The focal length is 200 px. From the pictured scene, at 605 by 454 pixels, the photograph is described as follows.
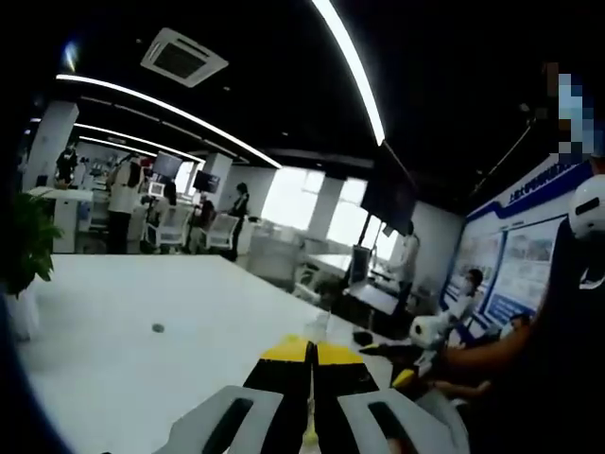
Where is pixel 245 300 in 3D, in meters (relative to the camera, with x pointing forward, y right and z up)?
(0.776, -0.278, -0.222)

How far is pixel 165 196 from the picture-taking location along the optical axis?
2139mm

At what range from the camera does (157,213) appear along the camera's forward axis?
207.6 cm

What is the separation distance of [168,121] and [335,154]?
165.58 inches

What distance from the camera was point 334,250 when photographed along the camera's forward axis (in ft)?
15.077

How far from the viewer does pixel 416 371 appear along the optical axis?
273mm

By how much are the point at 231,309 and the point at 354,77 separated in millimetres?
1963

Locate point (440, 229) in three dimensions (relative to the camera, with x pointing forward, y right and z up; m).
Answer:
(3.941, 2.966, 0.396)

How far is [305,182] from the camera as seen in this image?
17.550 ft

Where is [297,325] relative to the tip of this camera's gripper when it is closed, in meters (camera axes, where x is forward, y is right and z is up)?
(0.591, -0.056, -0.249)

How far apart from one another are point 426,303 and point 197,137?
7.013 metres

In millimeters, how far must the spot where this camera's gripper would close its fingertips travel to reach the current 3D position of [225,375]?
389

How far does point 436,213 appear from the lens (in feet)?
13.184

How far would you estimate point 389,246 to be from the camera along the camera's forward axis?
4.251 meters

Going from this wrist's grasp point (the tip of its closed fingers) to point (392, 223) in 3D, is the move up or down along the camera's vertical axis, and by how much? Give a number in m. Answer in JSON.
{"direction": "up", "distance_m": 0.179}

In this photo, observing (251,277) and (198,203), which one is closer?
(251,277)

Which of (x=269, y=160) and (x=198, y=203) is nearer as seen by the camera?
(x=198, y=203)

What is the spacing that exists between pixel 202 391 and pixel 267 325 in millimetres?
371

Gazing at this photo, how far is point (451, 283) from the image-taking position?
10.633 ft

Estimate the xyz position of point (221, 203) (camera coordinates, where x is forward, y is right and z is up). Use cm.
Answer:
(607.0, -302.5, 141.7)

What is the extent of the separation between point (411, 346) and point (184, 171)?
6.941 m

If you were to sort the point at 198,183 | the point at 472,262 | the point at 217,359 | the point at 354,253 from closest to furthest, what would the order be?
1. the point at 217,359
2. the point at 354,253
3. the point at 472,262
4. the point at 198,183

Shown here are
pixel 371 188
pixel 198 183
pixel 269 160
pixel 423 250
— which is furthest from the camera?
pixel 269 160

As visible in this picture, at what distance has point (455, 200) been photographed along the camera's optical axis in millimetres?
3779

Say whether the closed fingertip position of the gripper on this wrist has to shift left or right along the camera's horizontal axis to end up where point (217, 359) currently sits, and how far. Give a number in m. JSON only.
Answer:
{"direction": "left", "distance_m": 0.231}

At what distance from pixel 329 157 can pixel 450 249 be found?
3477mm
